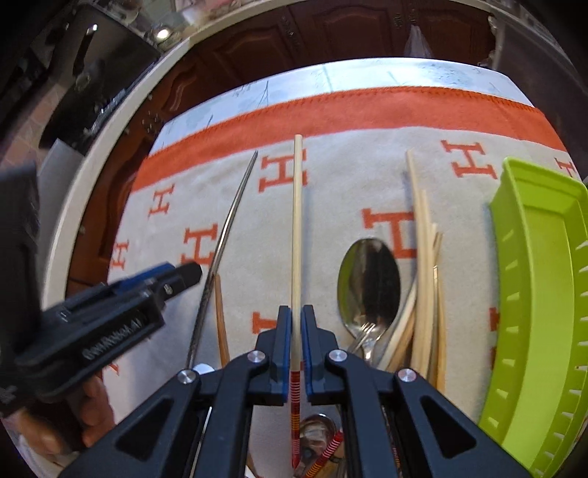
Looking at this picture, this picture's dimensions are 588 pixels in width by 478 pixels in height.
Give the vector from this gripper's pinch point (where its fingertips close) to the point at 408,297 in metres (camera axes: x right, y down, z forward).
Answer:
(0.071, -0.009, 0.000)

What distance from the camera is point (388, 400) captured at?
0.214 ft

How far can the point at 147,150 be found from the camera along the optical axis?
414 mm

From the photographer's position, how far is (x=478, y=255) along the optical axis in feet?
0.403

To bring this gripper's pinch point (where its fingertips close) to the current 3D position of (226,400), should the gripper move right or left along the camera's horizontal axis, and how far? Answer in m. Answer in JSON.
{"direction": "left", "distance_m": 0.022}

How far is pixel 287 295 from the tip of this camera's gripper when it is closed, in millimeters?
34

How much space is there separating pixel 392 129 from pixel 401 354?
0.629ft

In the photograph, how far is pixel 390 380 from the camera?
0.069 metres

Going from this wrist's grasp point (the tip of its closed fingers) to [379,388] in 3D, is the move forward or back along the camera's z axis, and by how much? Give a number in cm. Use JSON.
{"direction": "back", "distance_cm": 6.3}

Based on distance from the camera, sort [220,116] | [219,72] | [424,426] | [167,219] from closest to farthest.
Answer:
[424,426] < [167,219] < [220,116] < [219,72]

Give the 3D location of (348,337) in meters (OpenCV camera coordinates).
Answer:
(0.036, 0.056, 0.140)

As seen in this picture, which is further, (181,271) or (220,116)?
(220,116)

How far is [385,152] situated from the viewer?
0.171 meters

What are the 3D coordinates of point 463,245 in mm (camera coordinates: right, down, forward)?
(122, -6, 129)

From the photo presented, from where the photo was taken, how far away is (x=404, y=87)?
7.38 inches

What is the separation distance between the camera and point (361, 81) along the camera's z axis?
0.712 ft

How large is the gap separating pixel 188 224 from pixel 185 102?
0.565 meters

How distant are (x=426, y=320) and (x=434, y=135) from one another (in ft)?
0.546

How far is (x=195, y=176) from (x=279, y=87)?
0.178 meters

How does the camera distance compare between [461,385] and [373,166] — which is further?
[373,166]

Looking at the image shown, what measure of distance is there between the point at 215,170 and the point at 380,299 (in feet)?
0.707

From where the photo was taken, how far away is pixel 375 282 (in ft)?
0.410

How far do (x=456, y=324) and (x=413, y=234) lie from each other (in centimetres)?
7.1

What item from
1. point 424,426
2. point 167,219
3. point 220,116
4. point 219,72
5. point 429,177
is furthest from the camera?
point 219,72

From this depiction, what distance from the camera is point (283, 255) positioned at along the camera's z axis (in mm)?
173

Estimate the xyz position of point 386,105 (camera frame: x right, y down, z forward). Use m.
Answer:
(0.097, -0.157, 0.187)
